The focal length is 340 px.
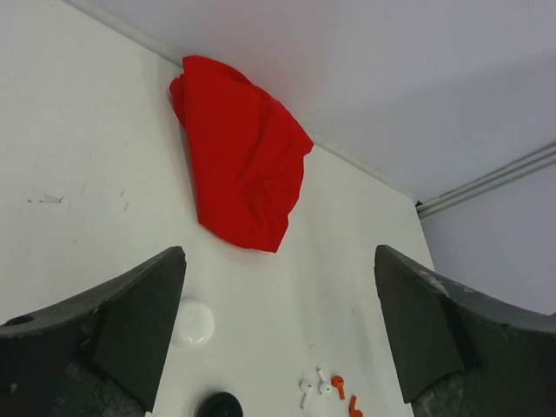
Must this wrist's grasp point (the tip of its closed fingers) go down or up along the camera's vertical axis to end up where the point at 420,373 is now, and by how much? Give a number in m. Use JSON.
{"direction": "down", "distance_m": 0.031}

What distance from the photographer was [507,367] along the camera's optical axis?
63mm

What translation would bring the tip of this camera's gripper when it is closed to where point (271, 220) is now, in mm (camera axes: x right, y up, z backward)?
(-14, 3, -306)

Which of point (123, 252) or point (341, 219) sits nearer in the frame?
point (123, 252)

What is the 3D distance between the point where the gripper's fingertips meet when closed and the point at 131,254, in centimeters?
24.6

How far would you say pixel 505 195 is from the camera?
85.1 cm

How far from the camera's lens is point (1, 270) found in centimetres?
26.4

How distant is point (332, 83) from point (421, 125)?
0.780 ft

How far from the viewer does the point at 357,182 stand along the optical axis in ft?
2.515

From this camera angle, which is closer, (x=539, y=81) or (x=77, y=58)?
(x=77, y=58)

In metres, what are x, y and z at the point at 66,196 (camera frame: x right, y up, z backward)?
(-0.207, 0.011, -0.320)

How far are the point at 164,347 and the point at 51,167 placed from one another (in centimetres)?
28.2

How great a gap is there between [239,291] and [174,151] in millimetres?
196

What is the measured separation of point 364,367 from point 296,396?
155 millimetres

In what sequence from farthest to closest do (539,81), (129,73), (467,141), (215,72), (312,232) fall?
(467,141) → (539,81) → (312,232) → (215,72) → (129,73)

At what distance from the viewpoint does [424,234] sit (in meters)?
0.979

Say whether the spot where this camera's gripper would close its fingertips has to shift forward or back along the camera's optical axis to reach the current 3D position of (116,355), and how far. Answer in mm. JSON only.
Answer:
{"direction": "back", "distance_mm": 63}

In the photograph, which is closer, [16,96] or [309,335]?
[16,96]

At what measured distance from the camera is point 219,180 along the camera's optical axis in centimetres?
42.6

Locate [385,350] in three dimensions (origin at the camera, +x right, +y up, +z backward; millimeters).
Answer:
(174, -244, -576)

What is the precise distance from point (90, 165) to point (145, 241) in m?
0.097

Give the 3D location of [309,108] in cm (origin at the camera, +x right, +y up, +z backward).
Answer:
(4.8, 18.1, -61.5)

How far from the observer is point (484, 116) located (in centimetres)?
68.6

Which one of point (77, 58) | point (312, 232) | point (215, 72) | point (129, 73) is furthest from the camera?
point (312, 232)

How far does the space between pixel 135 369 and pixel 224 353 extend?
29.3 centimetres

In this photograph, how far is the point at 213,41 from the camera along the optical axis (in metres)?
0.477

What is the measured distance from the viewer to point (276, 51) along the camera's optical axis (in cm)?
50.3
